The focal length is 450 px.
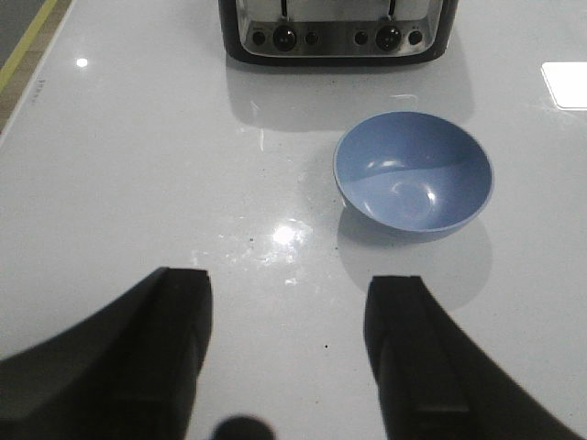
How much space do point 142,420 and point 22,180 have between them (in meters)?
0.461

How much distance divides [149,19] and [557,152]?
52.9 centimetres

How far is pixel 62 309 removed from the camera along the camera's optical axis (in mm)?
378

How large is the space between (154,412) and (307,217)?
350 millimetres

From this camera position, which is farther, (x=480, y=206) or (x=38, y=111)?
(x=38, y=111)

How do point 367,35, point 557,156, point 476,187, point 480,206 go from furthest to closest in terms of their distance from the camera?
1. point 367,35
2. point 557,156
3. point 476,187
4. point 480,206

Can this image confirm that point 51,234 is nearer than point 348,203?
No

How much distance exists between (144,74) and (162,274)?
1.619ft

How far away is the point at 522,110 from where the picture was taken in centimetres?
49.4

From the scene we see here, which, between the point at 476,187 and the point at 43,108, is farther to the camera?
the point at 43,108

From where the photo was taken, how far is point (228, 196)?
44.0 centimetres

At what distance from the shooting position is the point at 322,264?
39.5 cm

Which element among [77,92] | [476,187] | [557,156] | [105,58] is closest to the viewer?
[476,187]

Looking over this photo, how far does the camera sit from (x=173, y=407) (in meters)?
0.079

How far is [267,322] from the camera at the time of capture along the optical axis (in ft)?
1.203

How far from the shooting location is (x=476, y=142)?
0.397 metres

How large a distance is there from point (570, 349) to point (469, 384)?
1.098ft

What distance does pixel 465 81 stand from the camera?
1.725 feet

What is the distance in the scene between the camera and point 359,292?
0.379m

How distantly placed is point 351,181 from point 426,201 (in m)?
0.073

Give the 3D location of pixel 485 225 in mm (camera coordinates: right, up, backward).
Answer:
(175, -23, -413)

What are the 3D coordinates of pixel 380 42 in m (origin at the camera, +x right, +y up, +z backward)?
(0.095, 0.173, -0.498)

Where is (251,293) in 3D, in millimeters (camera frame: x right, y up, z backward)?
(-36, -80, -381)
